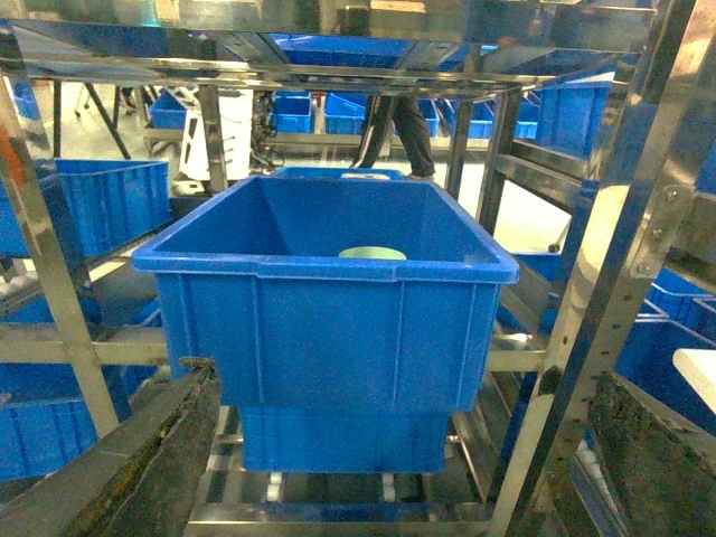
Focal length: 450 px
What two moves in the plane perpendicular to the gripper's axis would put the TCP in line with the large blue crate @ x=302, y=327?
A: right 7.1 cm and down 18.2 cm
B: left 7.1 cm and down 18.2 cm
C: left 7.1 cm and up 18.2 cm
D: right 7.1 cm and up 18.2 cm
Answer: B: left 7.1 cm and down 18.2 cm
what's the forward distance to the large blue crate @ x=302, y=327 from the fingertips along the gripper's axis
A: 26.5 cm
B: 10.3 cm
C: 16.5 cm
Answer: A: 26.5 cm
